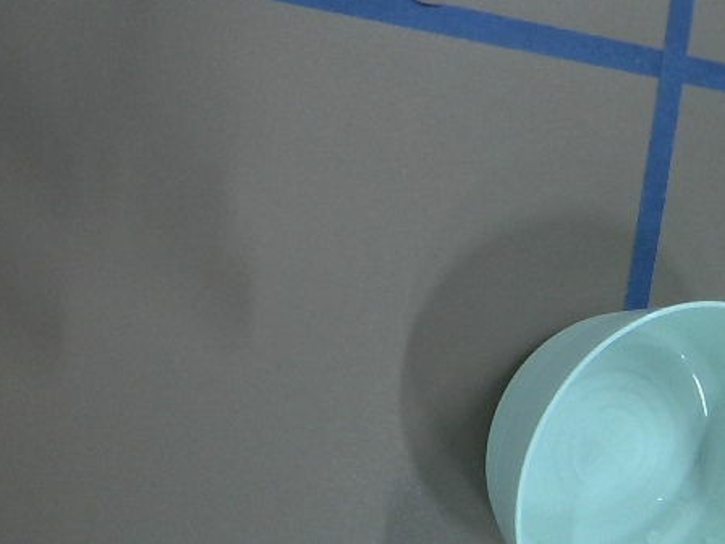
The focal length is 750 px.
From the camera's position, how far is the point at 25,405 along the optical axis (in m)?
0.226

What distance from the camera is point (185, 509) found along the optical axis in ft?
0.795

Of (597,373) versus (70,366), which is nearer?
(70,366)

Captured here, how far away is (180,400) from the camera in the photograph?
23.8 cm

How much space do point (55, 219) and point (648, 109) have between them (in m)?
0.204

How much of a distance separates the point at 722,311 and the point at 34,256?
0.210 m

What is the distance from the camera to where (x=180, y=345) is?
9.29 inches

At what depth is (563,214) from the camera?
0.265 m

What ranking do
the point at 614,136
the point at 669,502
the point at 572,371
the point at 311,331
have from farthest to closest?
the point at 669,502, the point at 614,136, the point at 311,331, the point at 572,371

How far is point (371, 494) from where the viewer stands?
0.850 ft

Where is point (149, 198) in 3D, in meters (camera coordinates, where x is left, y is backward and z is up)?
(0.066, -0.228, 0.023)

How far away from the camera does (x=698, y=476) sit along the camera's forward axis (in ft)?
0.945

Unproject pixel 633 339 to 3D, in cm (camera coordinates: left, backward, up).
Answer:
(-9.6, -27.2, -2.4)

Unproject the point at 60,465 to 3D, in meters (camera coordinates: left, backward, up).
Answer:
(0.093, -0.231, -0.060)

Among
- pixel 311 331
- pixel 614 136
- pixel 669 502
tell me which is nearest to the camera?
pixel 311 331

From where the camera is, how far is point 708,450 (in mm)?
288

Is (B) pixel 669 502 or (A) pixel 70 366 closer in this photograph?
(A) pixel 70 366

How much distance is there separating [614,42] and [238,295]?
15.6 centimetres

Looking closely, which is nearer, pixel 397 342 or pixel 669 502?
pixel 397 342

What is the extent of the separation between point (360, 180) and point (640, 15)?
11.7 centimetres

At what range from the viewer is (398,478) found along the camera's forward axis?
0.261 meters

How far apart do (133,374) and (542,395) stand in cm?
12.6

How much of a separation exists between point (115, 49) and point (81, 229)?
5.5cm
